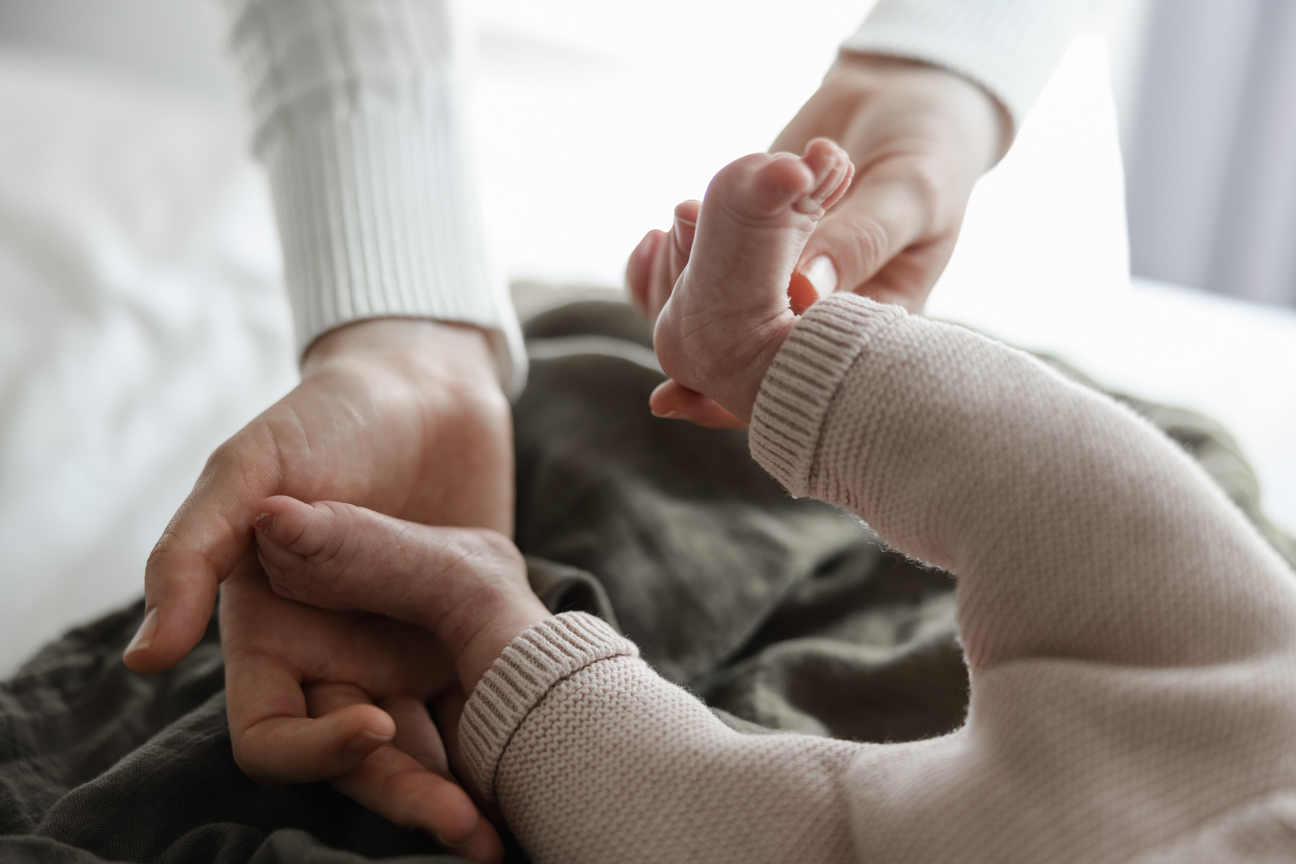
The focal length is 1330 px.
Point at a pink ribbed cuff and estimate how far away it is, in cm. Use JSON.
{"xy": [810, 383], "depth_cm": 31.8}
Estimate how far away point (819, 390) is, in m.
0.32
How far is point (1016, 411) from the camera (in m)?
0.30
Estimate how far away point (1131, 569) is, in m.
0.29
